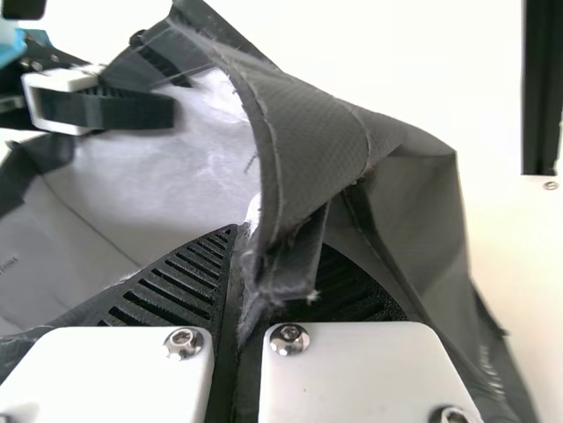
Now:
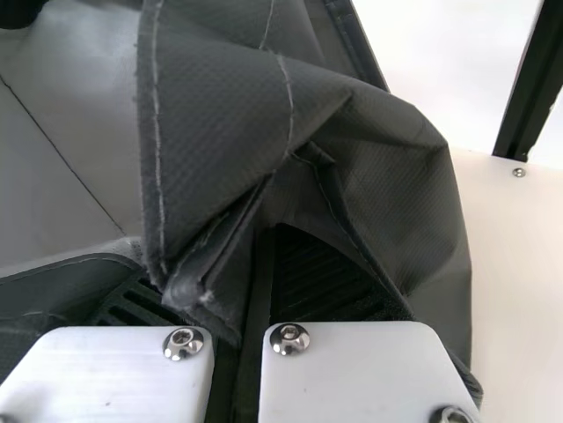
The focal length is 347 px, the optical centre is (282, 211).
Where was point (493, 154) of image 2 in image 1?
[523, 173]
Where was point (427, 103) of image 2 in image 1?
[449, 138]
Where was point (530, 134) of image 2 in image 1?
[550, 150]
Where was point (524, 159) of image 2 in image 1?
[553, 173]
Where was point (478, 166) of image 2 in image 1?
[509, 186]
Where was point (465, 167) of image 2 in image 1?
[497, 189]
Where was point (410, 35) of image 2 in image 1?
[421, 87]
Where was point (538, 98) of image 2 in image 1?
[547, 118]
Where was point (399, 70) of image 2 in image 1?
[419, 116]
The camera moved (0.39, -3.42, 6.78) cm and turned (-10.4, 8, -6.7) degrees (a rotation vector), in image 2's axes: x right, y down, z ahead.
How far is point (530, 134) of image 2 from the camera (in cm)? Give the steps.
Match in image 1: (550, 150)
Lens distortion: small
With the camera's turn undone = (550, 150) rotated by (10.4, -8, 6.7) degrees = (497, 119)
Shift in x = 497 - 530 = -33 px
Pixels from centre = 497 - 282 = 215 px
Depth = (focal length × move right - pixels from centre × move ahead) / shift = (347 × 0.39 - 215 × 6.78) / (-33) = (135.33 - 1457.7) / (-33) = -1322.37 / (-33) = 40.1 cm
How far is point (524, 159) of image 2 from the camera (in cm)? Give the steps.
Match in image 1: (553, 173)
Lens distortion: small
With the camera's turn undone = (553, 173) rotated by (10.4, -8, 6.7) degrees = (494, 142)
Shift in x = 494 - 524 = -30 px
Pixels from centre = 494 - 282 = 212 px
Depth = (focal length × move right - pixels from centre × move ahead) / shift = (347 × 0.39 - 212 × 6.78) / (-30) = (135.33 - 1437.36) / (-30) = -1302.03 / (-30) = 43.4 cm
